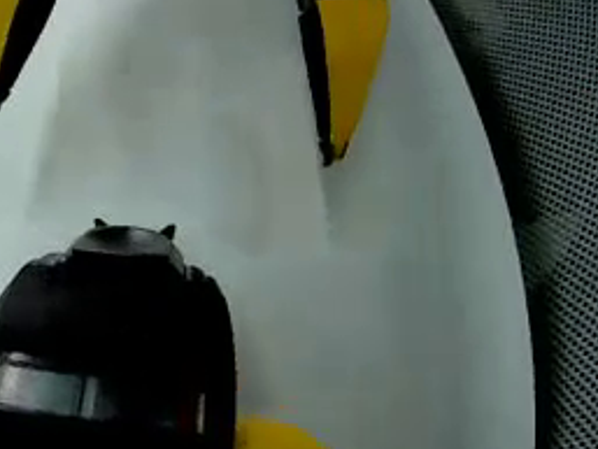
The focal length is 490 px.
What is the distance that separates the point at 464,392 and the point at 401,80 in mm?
135

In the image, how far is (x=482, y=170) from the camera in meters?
0.210

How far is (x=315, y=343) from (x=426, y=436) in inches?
2.12

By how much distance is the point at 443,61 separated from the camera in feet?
0.769

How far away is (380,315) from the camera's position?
0.559ft

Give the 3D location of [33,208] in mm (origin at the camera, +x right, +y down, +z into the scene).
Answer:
(-92, -5, 154)

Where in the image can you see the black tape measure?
[98, 431]

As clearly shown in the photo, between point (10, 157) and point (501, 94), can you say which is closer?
point (10, 157)

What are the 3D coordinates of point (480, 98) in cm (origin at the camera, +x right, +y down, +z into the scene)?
(9.6, -5.8, 23.3)

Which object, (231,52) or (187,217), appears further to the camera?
(231,52)

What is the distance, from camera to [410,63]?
0.227 metres

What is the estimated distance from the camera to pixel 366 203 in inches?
7.39

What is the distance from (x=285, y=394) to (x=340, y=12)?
0.114m

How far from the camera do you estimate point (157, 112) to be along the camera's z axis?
18.3 centimetres

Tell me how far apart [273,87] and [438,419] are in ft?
0.473

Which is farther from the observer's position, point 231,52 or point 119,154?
point 231,52

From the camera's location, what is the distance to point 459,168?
20.7 centimetres

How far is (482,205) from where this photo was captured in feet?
0.662
